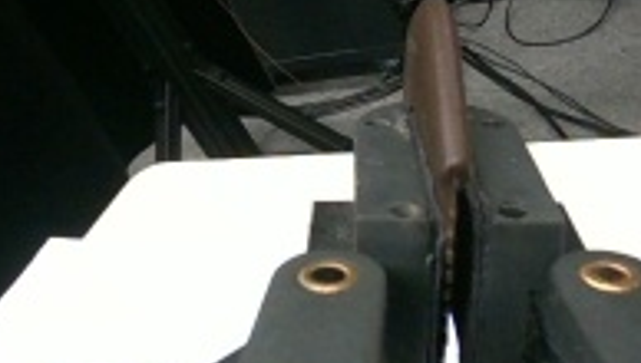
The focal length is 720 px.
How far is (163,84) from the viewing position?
1481 mm

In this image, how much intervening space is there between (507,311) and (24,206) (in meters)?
1.41

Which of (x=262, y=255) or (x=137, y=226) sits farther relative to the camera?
(x=137, y=226)

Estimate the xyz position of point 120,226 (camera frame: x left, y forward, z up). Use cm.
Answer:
(14.1, 52.7, -3.1)

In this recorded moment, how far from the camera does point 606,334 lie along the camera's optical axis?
64 millimetres

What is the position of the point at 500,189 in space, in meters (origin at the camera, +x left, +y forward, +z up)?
(-0.021, 0.084, -0.001)

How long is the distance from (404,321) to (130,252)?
403 millimetres

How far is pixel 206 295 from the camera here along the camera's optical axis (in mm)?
404

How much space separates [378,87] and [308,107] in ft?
0.58

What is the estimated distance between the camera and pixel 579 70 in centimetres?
142.6

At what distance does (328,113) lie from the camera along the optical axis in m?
1.68

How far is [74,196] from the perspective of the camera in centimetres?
147.3

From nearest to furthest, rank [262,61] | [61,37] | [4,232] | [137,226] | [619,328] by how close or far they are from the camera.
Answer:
[619,328], [137,226], [4,232], [61,37], [262,61]

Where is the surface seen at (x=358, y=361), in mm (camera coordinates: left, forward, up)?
(-3, 62, -15)

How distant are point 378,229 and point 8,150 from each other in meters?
1.39

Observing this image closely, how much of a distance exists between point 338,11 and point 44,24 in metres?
0.60

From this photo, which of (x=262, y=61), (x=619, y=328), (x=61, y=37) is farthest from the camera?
(x=262, y=61)

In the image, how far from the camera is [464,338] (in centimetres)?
8.5

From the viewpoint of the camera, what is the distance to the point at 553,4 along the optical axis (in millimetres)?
1646

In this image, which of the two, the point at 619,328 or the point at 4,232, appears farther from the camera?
the point at 4,232

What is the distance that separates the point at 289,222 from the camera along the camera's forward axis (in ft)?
1.46

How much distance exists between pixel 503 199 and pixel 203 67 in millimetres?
1460

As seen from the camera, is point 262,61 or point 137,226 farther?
point 262,61
